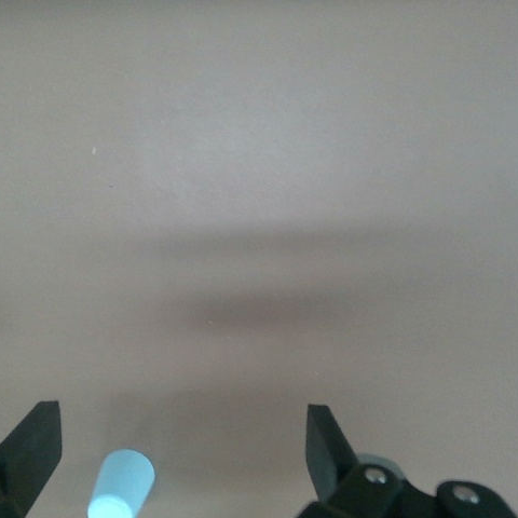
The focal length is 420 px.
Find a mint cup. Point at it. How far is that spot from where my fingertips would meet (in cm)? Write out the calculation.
Where the fingertips would meet: pixel (187, 412), depth ≈ 16.4 cm
Mint cup: pixel (127, 472), depth ≈ 54.2 cm
Ahead = object depth − fingertip depth = 54.2 − 16.4 = 37.8 cm
Right of the fingertips ≈ -10.3 cm
Down from the fingertips ≈ 21.7 cm
Distance = √(ahead² + right² + down²) = √(37.8² + (-10.3)² + 21.7²) = 44.8 cm
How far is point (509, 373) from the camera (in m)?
0.529
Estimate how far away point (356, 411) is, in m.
0.551
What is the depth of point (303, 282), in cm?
52.7
